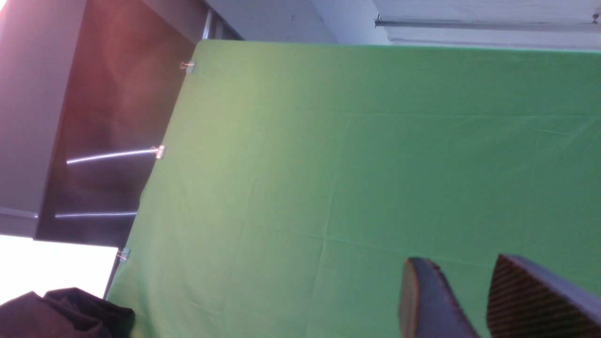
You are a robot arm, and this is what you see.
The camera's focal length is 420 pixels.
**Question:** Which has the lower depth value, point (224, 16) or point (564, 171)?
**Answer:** Point (564, 171).

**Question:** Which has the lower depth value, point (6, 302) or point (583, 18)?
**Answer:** Point (6, 302).

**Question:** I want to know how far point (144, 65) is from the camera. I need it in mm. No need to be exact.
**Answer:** 1042 millimeters.

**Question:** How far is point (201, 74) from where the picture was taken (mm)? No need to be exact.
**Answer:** 1042 millimeters.

